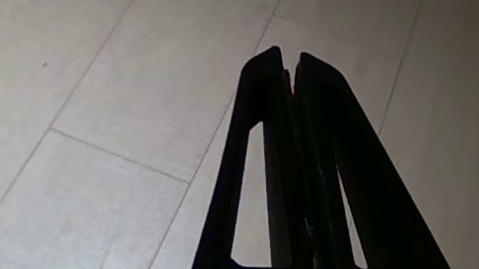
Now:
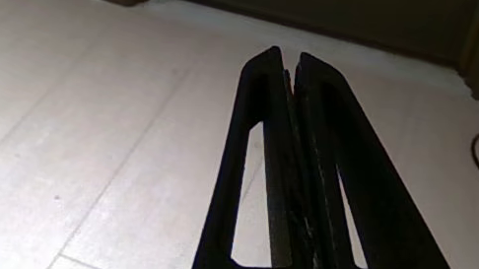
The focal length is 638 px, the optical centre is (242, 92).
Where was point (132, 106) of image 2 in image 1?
out of view
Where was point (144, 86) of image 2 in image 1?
out of view
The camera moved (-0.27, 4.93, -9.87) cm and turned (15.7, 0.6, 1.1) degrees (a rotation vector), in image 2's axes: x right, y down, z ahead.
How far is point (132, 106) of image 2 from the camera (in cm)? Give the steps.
In image 1: out of view, so can't triangulate
Depth ≈ 111.3 cm
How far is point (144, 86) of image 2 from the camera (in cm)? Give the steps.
In image 1: out of view, so can't triangulate
Depth ≈ 115.6 cm
